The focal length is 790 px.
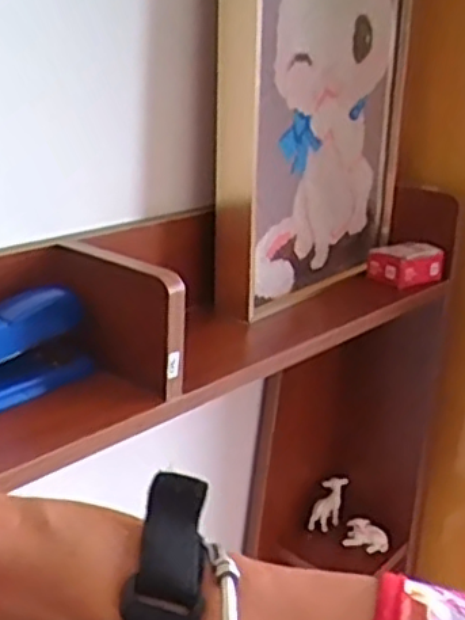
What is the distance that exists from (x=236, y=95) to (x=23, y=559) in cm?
37.2

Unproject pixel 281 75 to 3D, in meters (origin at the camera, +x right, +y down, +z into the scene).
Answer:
(0.034, -0.166, 0.567)

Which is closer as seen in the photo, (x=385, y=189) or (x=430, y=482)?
(x=385, y=189)

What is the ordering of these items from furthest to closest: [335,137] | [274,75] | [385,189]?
[385,189] > [335,137] > [274,75]

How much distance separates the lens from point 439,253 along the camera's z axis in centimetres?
70.6

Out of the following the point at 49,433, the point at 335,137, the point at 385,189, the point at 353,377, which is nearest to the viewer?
the point at 49,433

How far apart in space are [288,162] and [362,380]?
0.315 metres

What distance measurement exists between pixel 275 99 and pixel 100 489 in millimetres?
357

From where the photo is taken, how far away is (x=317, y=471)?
0.847 metres

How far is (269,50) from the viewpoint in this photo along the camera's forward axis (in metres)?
0.548

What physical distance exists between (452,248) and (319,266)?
128 millimetres

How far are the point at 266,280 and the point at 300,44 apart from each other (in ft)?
0.572

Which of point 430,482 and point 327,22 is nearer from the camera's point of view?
point 327,22

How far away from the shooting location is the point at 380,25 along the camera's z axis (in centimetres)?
65.1

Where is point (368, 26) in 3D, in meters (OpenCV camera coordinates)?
(0.107, -0.225, 0.641)

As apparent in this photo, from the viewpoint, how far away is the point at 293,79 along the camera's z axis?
578 mm

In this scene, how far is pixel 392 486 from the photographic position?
869 millimetres

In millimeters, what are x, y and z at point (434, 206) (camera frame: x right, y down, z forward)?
(175, -89, 701)

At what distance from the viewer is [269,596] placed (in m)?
0.275

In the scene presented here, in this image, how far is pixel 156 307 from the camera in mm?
445

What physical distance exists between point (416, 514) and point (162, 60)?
57.0cm

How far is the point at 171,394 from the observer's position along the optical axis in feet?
1.512

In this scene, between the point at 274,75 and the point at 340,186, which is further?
the point at 340,186
